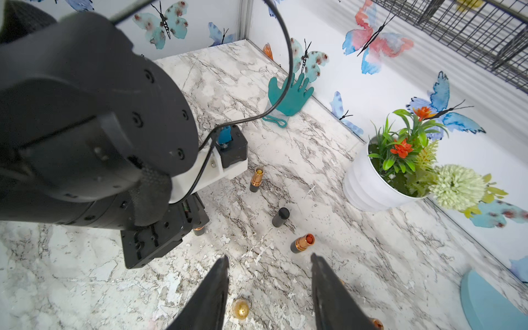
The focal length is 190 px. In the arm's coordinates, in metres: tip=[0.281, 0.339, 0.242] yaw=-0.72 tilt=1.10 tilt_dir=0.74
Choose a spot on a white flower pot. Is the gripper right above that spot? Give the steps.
White flower pot: at (369, 193)
Going straight down, the gripper lands at: (231, 292)
Offset right in the picture ≈ 0.226 m
Offset up in the picture ≈ 0.143 m
Picture right, in the arm's axes = (cos(yaw), sin(yaw)) = (cos(-0.72), sin(-0.72)) = (0.752, -0.659)
Picture up, in the arm's axes = (-sin(yaw), cos(yaw)) = (0.659, 0.752)
Move = offset right · picture right + offset up · picture up = 0.226 · (0.752, -0.659) + 0.143 · (0.659, 0.752) = (0.264, -0.041) m
Target = tip + move = (0.281, 0.339) + (0.264, -0.041) = (0.545, 0.298) m
Distance to move = √(0.264² + (-0.041)²) = 0.267 m
Lined up (within 0.02 m)? 0.267 ≥ 0.02, so no
